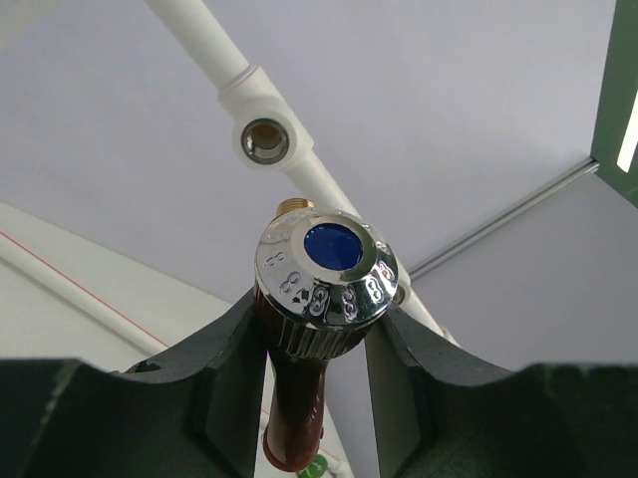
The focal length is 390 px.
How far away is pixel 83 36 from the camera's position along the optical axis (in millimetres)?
413

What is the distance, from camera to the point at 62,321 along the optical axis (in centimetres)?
49.5

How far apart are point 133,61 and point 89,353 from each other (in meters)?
0.367

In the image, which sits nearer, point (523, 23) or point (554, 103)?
point (523, 23)

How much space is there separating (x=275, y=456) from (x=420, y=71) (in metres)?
0.630

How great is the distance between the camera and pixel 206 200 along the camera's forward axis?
0.651 meters

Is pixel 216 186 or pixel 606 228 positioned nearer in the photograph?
pixel 216 186

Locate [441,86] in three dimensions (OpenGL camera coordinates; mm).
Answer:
(206, 274, -669)

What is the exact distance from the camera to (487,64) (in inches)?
26.68

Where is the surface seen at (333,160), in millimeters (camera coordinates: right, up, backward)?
(21, 150, -694)

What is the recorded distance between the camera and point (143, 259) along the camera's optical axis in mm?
699

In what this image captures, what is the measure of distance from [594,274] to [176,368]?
1.115m

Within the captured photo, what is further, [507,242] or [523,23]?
[507,242]

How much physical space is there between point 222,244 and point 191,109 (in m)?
0.293

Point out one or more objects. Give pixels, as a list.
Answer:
- red-brown water faucet [299, 398]

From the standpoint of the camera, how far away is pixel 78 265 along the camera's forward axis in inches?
22.47

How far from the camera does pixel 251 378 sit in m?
0.099

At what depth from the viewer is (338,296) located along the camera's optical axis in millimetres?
97
